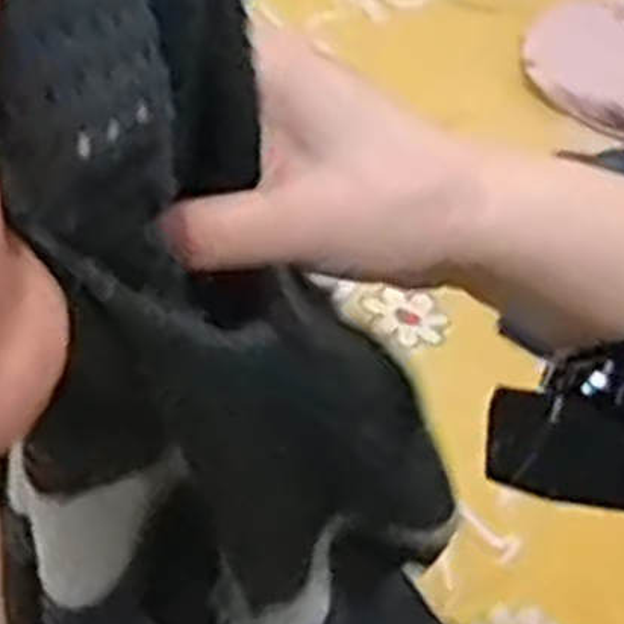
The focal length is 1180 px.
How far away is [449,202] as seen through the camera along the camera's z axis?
31.9cm

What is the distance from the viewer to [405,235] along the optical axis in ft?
1.031

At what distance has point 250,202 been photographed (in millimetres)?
307

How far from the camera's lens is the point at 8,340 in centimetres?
22.9

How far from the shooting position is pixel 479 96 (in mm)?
1394

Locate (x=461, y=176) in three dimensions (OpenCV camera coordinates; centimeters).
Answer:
(4.1, -3.7, 32.2)

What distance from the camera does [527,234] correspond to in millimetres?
323

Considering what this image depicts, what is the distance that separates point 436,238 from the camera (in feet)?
1.038

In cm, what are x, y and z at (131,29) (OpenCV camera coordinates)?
(-3.7, -5.8, 23.8)

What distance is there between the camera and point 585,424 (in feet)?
1.157

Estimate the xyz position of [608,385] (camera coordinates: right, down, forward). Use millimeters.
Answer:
(86, 21, 351)

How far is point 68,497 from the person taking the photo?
33.2 centimetres
